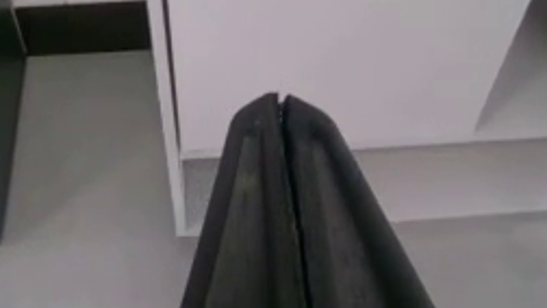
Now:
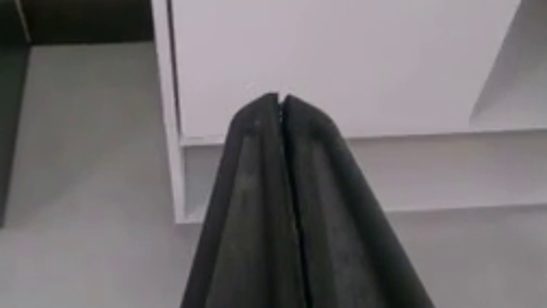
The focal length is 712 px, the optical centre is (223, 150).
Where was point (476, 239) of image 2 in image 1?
[482, 248]
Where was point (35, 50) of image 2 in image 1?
[31, 61]
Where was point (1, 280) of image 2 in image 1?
[0, 298]
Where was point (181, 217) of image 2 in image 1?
[182, 230]
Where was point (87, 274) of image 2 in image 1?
[88, 290]
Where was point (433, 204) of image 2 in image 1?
[439, 213]
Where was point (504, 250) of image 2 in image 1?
[511, 259]
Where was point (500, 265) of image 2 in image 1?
[507, 274]
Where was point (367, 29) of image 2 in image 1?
[370, 39]
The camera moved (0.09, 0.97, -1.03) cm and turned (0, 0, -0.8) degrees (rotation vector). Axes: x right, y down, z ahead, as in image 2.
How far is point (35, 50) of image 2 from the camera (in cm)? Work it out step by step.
Match in image 1: (31, 61)
Lens distortion: small
Corrected for the turn = (31, 61) rotated by (0, 0, 0.8) degrees = (32, 58)
Disparity in y = 58 - 50 = 8 px, too small to triangulate
Depth ≈ 75.3 cm
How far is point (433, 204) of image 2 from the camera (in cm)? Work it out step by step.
Match in image 1: (439, 213)
Lens distortion: small
Corrected for the turn = (439, 213) rotated by (0, 0, 0.8) degrees = (438, 216)
Disparity in y = 216 - 204 = 12 px
Pixels from centre = 216 - 150 = 66 px
Depth = (focal length · move down - pixels from centre · move ahead) / disparity = (712 · 0.97 - 66 · (-1.03)) / 12 = (690.64 - (-67.98)) / 12 = 758.62 / 12 = 63.2 cm
